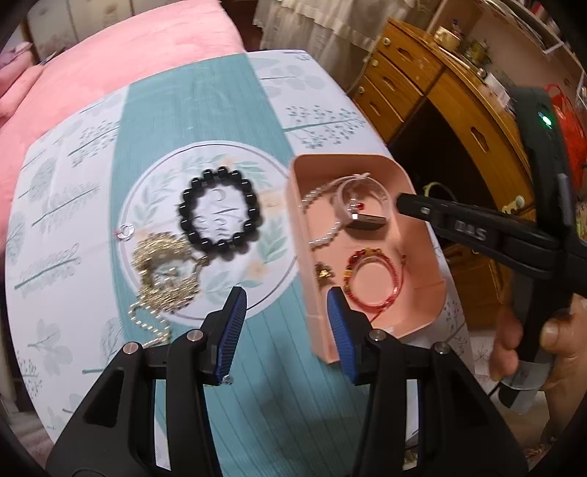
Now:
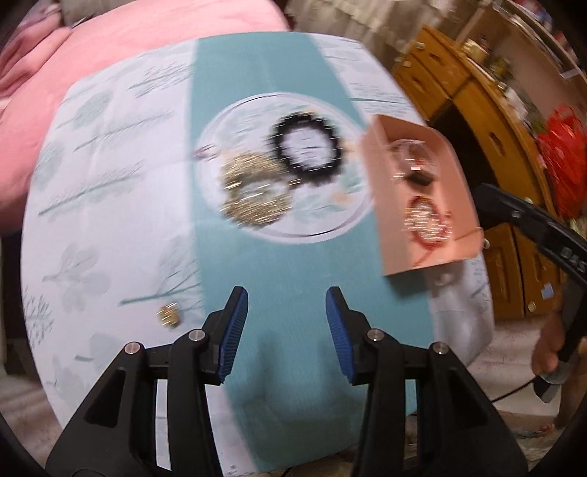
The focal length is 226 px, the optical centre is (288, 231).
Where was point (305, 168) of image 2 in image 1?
[214, 241]
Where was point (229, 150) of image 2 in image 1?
[142, 229]
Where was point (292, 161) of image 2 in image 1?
[201, 235]
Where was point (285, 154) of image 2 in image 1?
[196, 224]
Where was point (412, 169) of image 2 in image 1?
[349, 217]
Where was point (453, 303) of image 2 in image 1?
hidden
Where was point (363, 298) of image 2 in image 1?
[287, 376]
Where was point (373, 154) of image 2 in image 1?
[294, 211]
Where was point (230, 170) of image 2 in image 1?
[140, 255]
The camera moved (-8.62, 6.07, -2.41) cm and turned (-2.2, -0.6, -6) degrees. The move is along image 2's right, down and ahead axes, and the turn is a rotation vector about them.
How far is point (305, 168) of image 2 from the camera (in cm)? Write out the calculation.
In image 1: (214, 241)
Lens distortion: small
Corrected for the turn = (214, 241) rotated by (2.2, 0.6, 6) degrees = (216, 225)
Parallax in x = 216 - 305 = -89 px
Pixels from centre = 216 - 288 = -72 px
Depth = (focal length · move right - pixels from centre · move ahead) / parallax = (226 · (-8.62) - (-72) · (-2.41)) / (-89) = (-1948.12 - 173.52) / (-89) = -2121.64 / (-89) = 23.8 cm
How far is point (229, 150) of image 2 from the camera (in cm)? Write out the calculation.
In image 1: (142, 229)
Lens distortion: too large to triangulate
Depth by eye ≈ 23.0 cm
